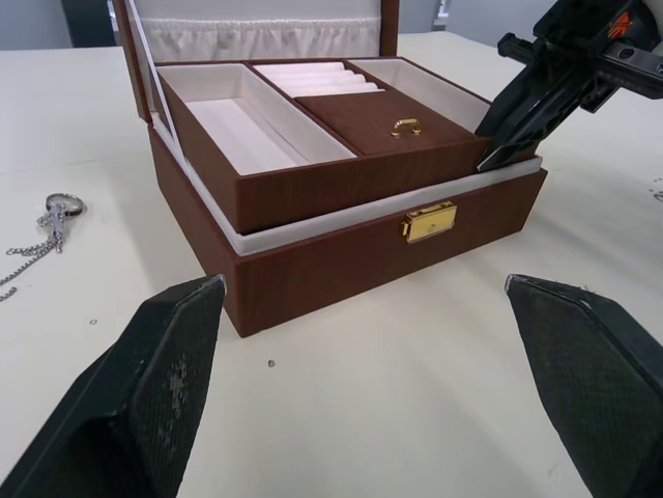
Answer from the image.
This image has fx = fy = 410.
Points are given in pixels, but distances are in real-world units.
How far is pixel (295, 368) located from pixel (282, 396)? 0.7 inches
Tell me if pixel (295, 368) is beyond 10 inches from the camera. True or false? false
Please estimate how far pixel (490, 129) lies from pixel (232, 85). 7.3 inches
Pixel (366, 351) is how far from the camera? 8.2 inches
